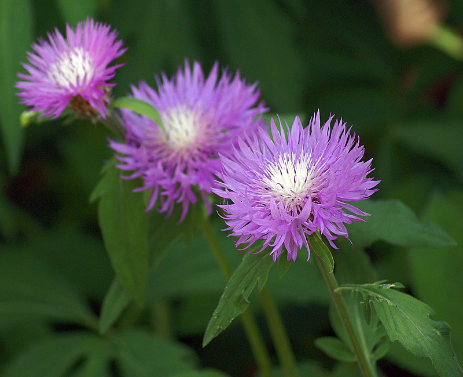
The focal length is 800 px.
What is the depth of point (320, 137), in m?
0.26
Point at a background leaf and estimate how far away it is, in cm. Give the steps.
Pixel: (394, 227)
Opposite edges: (348, 225), (451, 237)
Size in pixels = sqrt((451 - 348)^2 + (237 - 225)^2) = 104 px
Physical size ≈ 3.8 cm
Depth = focal length * physical size / size in pixels = 800 * 3.8 / 104 = 29.2 cm
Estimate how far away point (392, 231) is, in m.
0.30
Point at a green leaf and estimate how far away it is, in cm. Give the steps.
Pixel: (124, 229)
Opposite edges: (110, 160), (140, 304)
Size in pixels = sqrt((140 - 110)^2 + (304 - 160)^2) = 147 px
Physical size ≈ 5.6 cm
Depth = focal length * physical size / size in pixels = 800 * 5.6 / 147 = 30.5 cm
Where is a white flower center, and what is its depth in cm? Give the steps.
Pixel: (289, 178)
Opposite edges: (267, 189), (312, 167)
Size in pixels = sqrt((312 - 267)^2 + (189 - 167)^2) = 50 px
Physical size ≈ 1.6 cm
Depth = focal length * physical size / size in pixels = 800 * 1.6 / 50 = 25.6 cm
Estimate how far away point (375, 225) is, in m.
0.30
